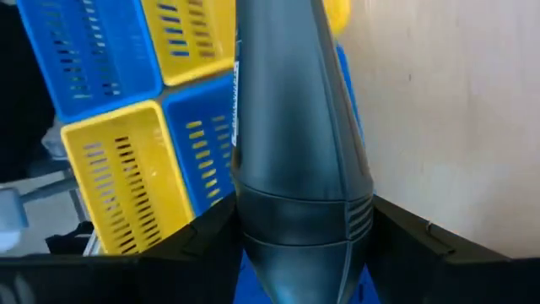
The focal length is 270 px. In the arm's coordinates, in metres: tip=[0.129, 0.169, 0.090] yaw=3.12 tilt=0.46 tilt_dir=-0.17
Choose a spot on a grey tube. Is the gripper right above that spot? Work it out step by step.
Grey tube: pixel (294, 160)
Spot straight below the gripper: (297, 200)
Offset right in the image ≈ 0.010 m
Offset up in the image ≈ 0.027 m
Image right, in the arm's axes = (cos(yaw), sin(yaw)) = (cos(3.12), sin(3.12)) = (-1.000, 0.022)
Image up, in the arm's axes = (-sin(yaw), cos(yaw)) = (-0.022, -1.000)
Move = offset right × image right + offset up × image up = 0.010 × (-1.000, 0.022) + 0.027 × (-0.022, -1.000) = (-0.011, -0.027) m
Goal = tip + move = (0.129, 0.169) + (-0.011, -0.027) = (0.118, 0.142) m
Distance to move = √((-0.011)² + (-0.027)²) = 0.029 m
Lined up (within 0.02 m)? 0.029 ≥ 0.02, so no
